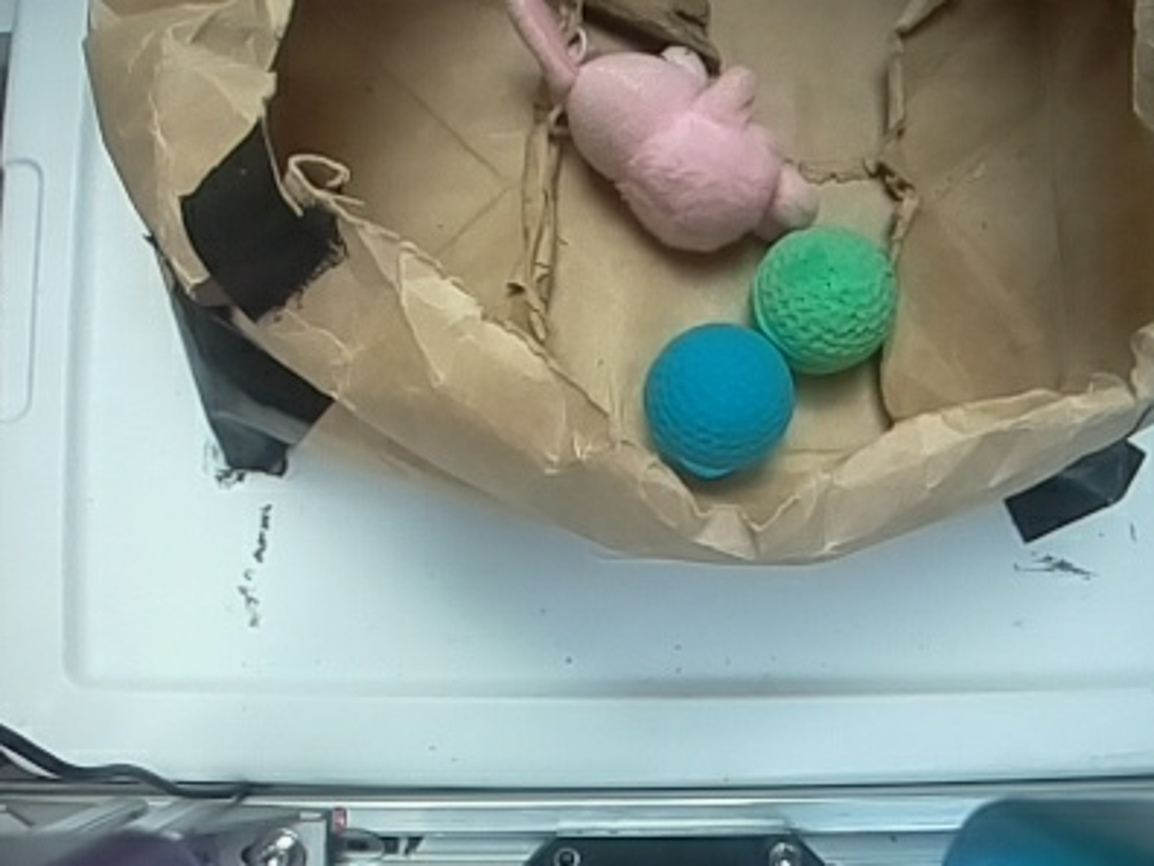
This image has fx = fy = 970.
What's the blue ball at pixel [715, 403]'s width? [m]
Approximately 0.040 m.
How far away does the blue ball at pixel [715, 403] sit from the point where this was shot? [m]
Approximately 0.254 m.
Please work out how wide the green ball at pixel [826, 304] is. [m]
Approximately 0.039 m.
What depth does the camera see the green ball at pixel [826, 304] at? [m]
Approximately 0.252 m.
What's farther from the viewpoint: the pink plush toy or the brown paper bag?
The pink plush toy.
